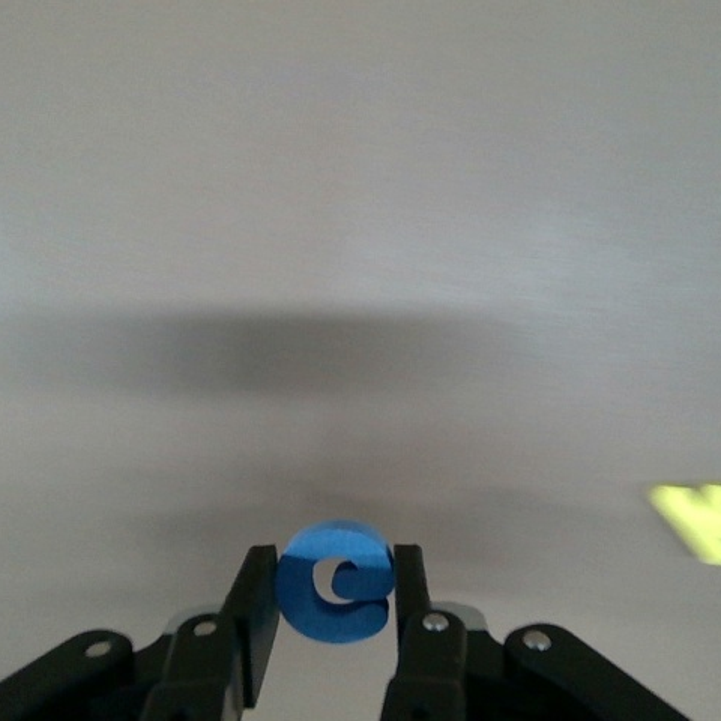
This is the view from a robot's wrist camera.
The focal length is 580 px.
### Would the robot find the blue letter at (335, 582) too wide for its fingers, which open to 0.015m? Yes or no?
Yes.

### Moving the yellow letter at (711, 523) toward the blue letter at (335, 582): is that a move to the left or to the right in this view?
left

